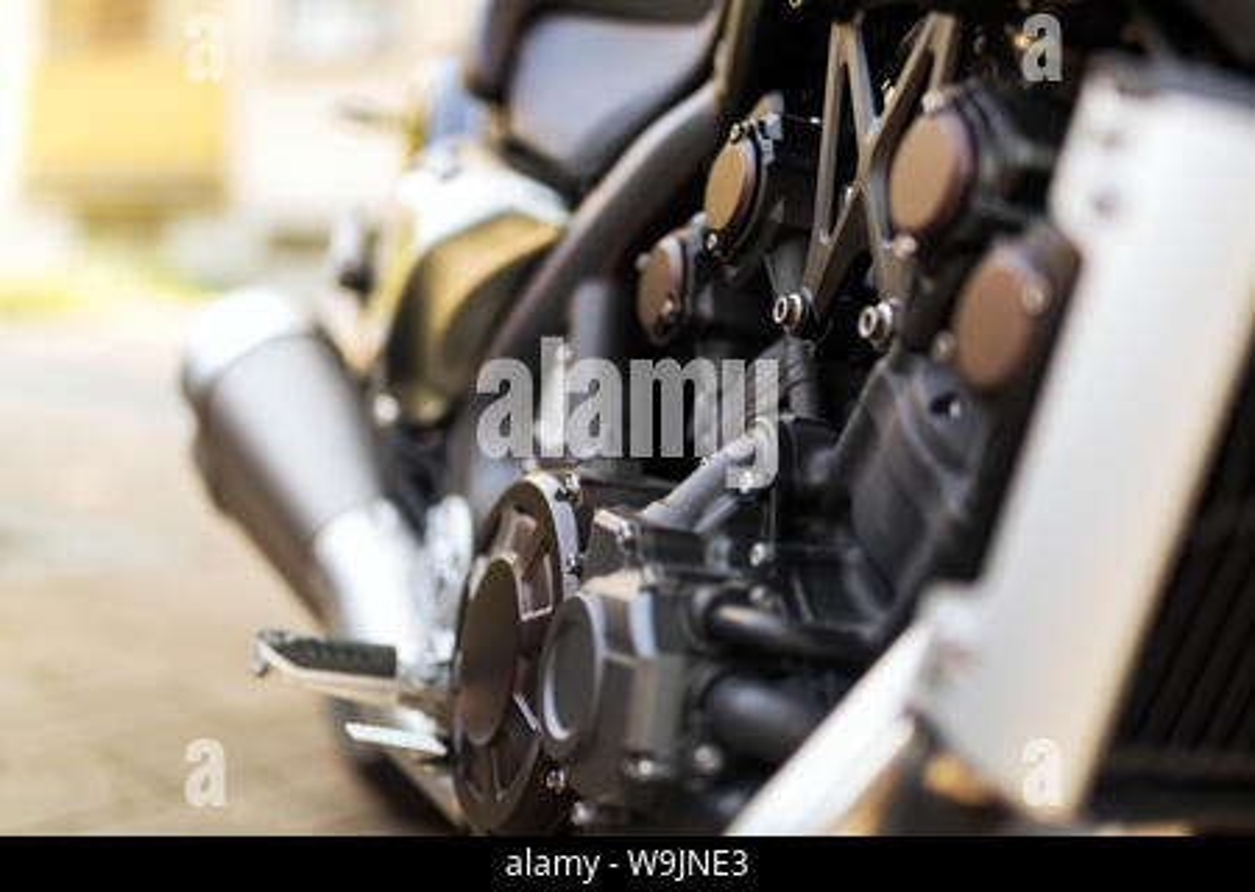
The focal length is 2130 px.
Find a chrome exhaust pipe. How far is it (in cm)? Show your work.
Pixel: (316, 478)
Endpoints: (207, 308), (439, 673)
Size in pixels = √((439 − 207)² + (673 − 308)²) = 432 px
Actual size ≈ 39.3 cm
Distance from the camera = focal length × actual size / size in pixels = 2130 × 39.3 / 432 = 193.8 cm
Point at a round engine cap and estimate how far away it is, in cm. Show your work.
Pixel: (999, 319)
Endpoints: (983, 391), (1016, 252)
Size in pixels = √((1016 − 983)² + (391 − 252)²) = 143 px
Actual size ≈ 7.5 cm
Distance from the camera = focal length × actual size / size in pixels = 2130 × 7.5 / 143 = 111.7 cm
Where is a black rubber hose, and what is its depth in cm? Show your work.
Pixel: (785, 636)
Endpoints: (706, 620), (871, 656)
Size in pixels = √((871 − 706)² + (656 − 620)²) = 169 px
Actual size ≈ 9.7 cm
Distance from the camera = focal length × actual size / size in pixels = 2130 × 9.7 / 169 = 122.3 cm
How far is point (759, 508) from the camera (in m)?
1.32
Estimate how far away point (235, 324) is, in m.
2.02
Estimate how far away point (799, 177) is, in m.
1.43
